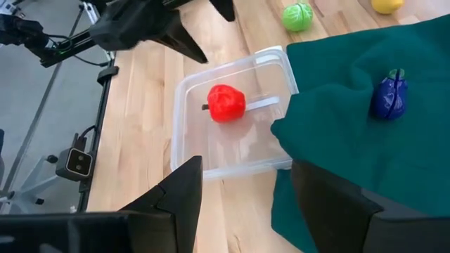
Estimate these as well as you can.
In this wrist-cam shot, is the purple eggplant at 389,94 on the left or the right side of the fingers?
right
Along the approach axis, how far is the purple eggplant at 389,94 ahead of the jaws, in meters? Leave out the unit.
0.171
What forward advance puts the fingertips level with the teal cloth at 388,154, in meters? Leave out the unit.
0.142
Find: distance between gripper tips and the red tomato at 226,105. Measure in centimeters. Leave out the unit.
22.5
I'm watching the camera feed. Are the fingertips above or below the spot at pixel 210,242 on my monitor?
above
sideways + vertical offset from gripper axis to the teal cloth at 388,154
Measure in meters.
right: 0.182, then down: 0.066
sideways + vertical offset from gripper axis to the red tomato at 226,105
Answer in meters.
left: 0.007, then down: 0.029
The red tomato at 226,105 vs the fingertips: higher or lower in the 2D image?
higher
